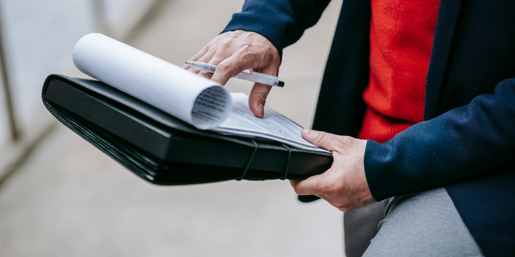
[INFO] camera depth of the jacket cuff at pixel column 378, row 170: 60.9 centimetres
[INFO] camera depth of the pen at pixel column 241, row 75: 70.6 centimetres
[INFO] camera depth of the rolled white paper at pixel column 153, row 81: 50.1 centimetres
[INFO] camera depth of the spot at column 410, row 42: 68.3 centimetres
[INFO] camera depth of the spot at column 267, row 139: 56.2 centimetres
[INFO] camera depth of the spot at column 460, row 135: 58.1 centimetres
